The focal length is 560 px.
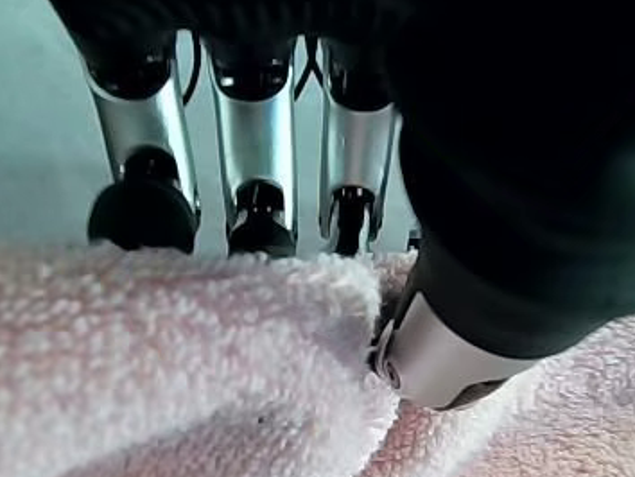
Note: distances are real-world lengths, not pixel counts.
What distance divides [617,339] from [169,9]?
9.4 centimetres

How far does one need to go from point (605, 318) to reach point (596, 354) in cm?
3.9

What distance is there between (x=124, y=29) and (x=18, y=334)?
0.062 m

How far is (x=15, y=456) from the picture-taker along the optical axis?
0.111m

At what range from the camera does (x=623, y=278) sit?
0.205ft

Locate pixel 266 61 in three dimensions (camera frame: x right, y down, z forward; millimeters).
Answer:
(-11, -37, 129)

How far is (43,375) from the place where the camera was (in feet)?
0.365

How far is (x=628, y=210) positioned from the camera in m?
0.054

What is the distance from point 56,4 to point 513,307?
76 mm

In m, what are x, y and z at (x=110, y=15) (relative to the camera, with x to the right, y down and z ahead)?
(-0.029, -0.030, 0.086)

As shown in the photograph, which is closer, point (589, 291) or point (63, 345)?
point (589, 291)

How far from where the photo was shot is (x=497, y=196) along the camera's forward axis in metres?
0.061

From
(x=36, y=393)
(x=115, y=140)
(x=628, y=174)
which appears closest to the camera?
(x=628, y=174)

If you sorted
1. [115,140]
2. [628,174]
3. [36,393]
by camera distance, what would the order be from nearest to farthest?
[628,174], [36,393], [115,140]

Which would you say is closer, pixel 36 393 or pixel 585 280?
pixel 585 280

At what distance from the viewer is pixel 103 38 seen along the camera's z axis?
0.101 meters

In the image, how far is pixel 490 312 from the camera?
7.7 centimetres

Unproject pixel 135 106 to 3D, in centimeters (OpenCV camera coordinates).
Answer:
(-3.9, -2.7, 12.9)

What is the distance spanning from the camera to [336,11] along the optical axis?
0.244 ft

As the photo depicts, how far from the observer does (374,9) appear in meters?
0.068

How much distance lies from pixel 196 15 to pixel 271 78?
5.1 cm

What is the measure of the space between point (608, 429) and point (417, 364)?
0.048m
